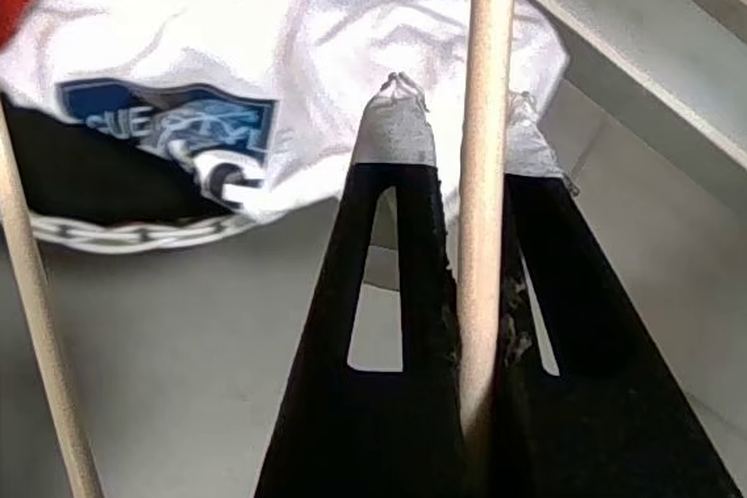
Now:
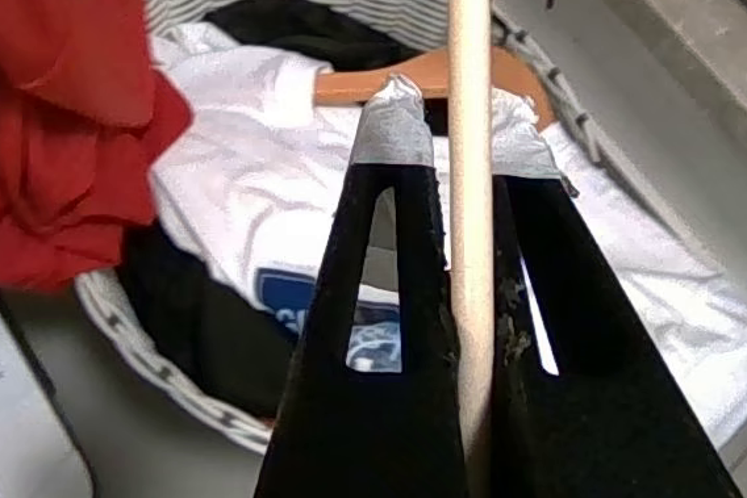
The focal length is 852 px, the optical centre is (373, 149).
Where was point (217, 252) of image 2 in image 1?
[13, 79]
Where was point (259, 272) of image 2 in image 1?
[60, 87]
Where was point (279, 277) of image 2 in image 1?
[81, 87]
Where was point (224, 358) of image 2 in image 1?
[47, 177]
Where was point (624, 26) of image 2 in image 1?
out of view
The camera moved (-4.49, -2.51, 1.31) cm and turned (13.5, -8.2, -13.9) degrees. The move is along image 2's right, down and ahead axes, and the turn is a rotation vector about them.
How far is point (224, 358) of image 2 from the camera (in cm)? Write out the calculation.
In image 1: (47, 177)
Lens distortion: small
With the camera's turn undone = (47, 177) rotated by (-13.5, 8.2, 13.9) degrees = (152, 311)
Disparity in x = 152 - 224 = -72 px
Pixels from centre = 152 - 373 = -221 px
Depth = (focal length * move right - pixels from centre * move ahead) / disparity = (852 * (-4.49) - (-221) * 1.31) / (-72) = (-3825.48 - (-289.51)) / (-72) = -3535.97 / (-72) = 49.1 cm
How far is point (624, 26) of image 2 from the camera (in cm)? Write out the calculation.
In image 1: out of view, so can't triangulate
Depth: about 82.6 cm
